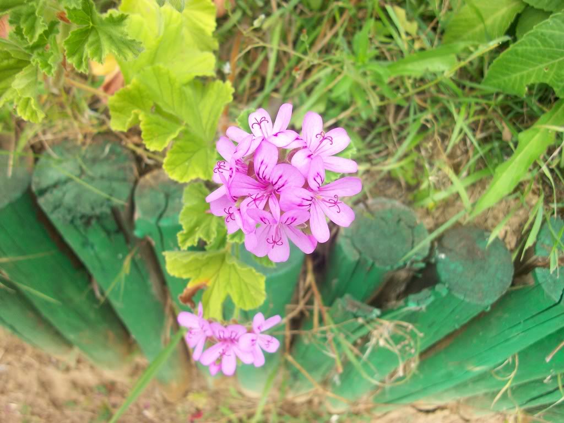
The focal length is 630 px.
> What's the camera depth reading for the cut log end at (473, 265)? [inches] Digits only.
16.2
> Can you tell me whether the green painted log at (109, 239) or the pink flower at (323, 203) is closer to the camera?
pink flower
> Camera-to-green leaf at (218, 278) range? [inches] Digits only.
16.0
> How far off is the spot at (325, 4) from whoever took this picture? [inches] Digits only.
18.8
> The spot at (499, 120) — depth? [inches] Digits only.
17.8
